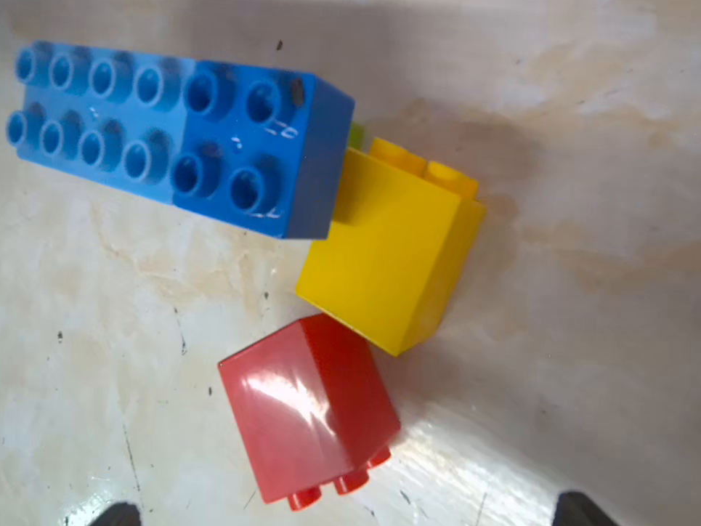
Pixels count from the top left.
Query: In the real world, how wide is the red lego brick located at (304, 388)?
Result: approximately 4.3 centimeters
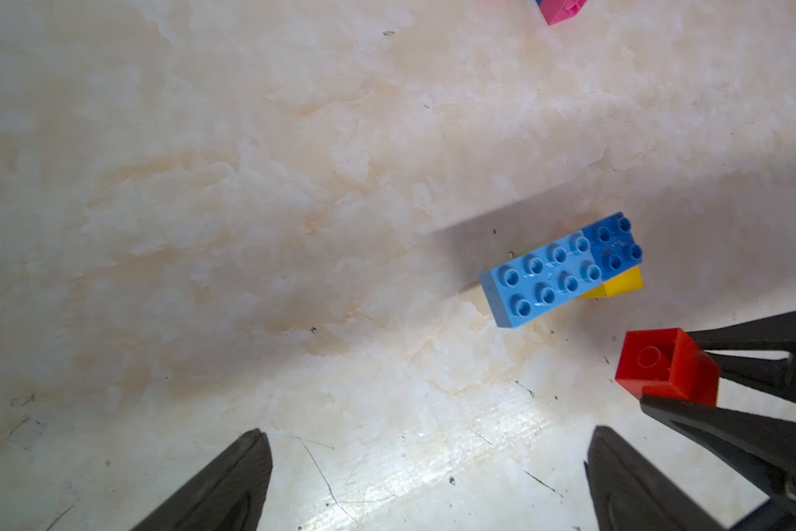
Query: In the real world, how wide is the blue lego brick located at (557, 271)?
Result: approximately 3.1 centimeters
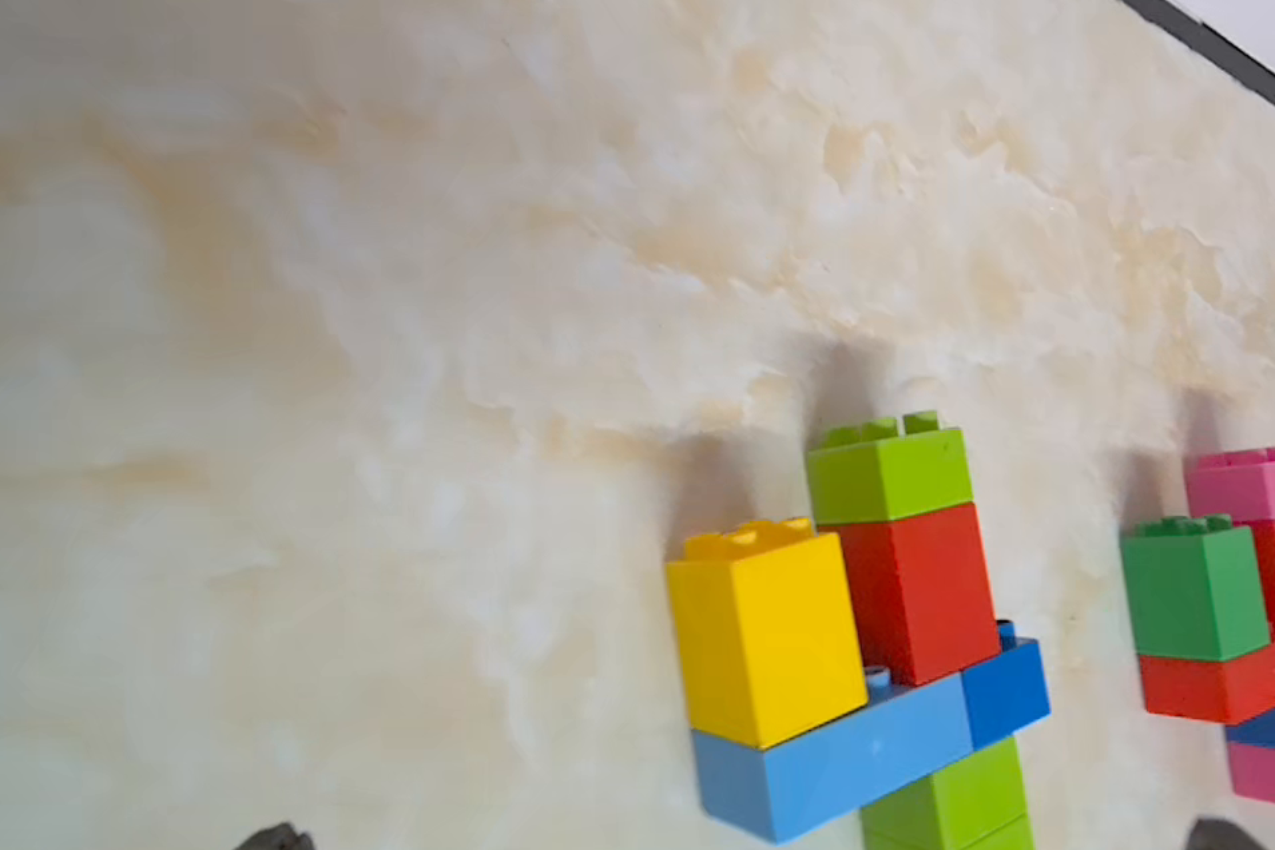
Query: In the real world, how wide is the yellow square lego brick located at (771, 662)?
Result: approximately 4.2 centimeters
